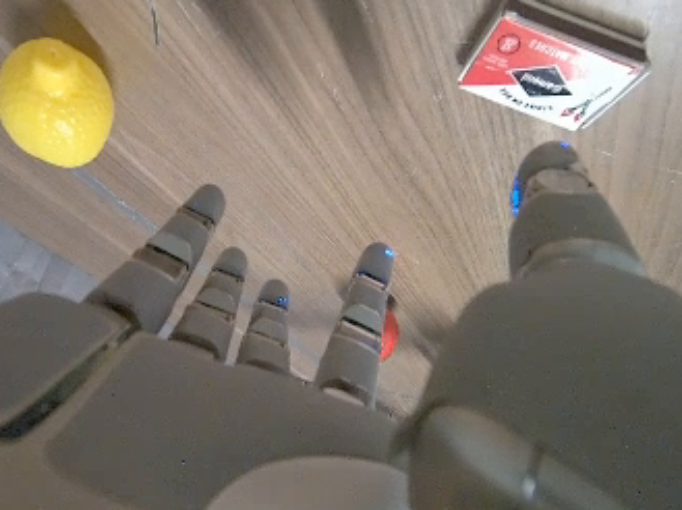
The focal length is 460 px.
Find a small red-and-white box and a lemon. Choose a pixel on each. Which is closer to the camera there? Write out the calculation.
Small red-and-white box: at (556, 67), depth ≈ 17.3 cm
Lemon: at (52, 90), depth ≈ 23.4 cm
Depths: 17.3 < 23.4
Closer: small red-and-white box
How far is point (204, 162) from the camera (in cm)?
32.8
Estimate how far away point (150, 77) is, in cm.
26.7
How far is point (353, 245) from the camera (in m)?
0.367
